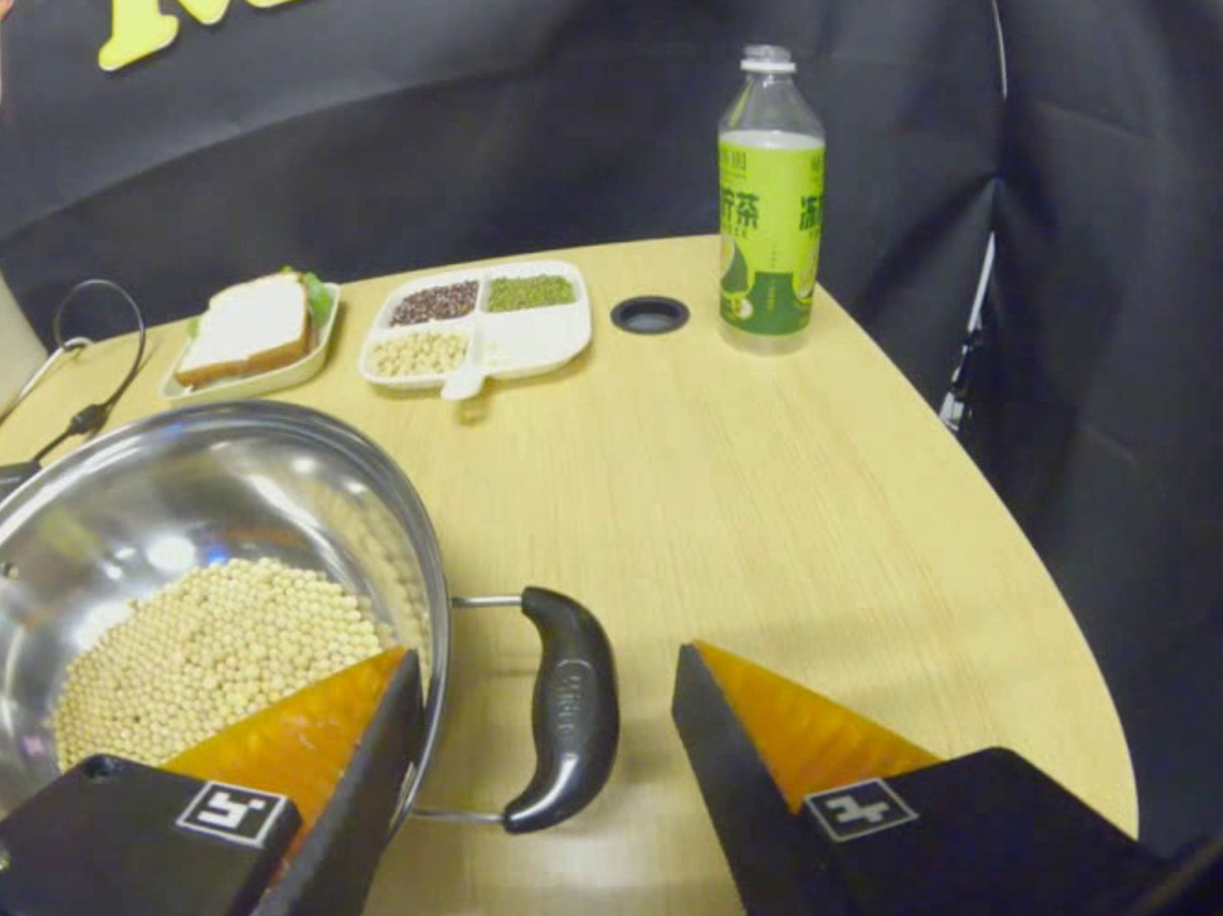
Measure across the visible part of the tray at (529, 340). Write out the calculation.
Real size: about 16.3 cm
Opposite edges: (361, 349), (590, 317)
Size in the image = sqrt((590 - 361)^2 + (349 - 317)^2) = 231 px
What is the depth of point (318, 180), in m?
0.577
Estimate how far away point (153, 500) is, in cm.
25.6
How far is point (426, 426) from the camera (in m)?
0.343
